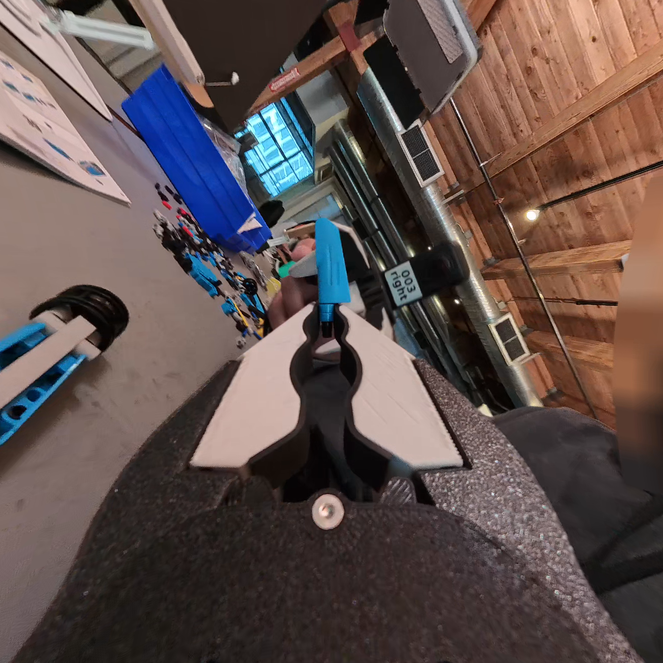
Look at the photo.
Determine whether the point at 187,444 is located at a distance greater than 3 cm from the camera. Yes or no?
Yes
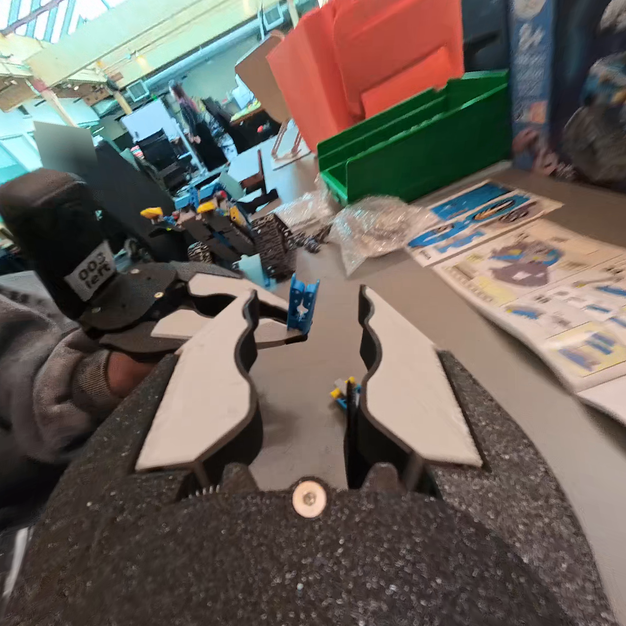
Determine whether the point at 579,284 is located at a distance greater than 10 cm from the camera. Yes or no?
Yes
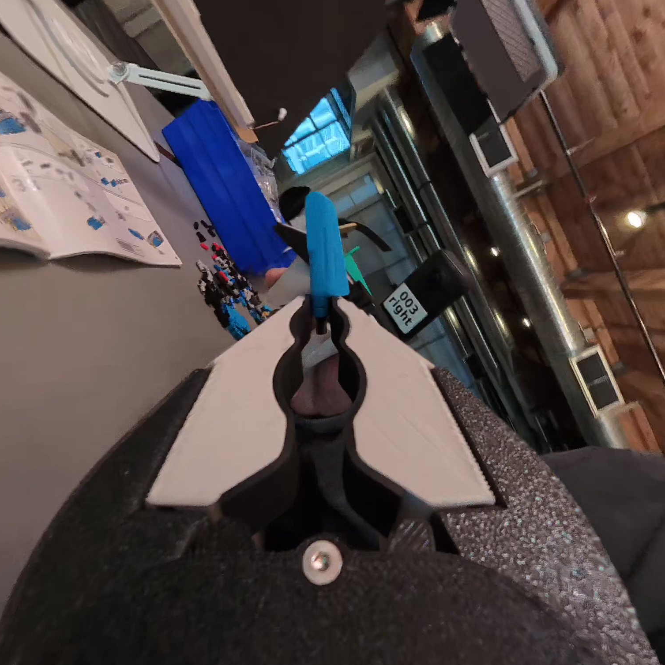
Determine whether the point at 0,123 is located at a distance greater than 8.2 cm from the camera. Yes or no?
Yes
